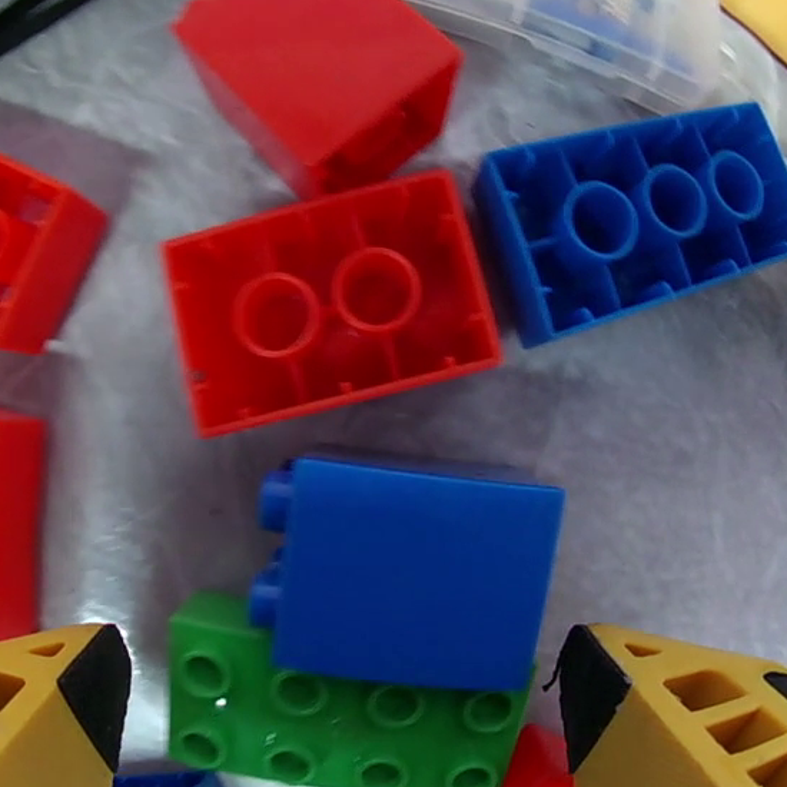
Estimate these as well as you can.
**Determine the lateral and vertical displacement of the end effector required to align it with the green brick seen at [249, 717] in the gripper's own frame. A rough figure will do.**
18 mm left, then 11 mm down

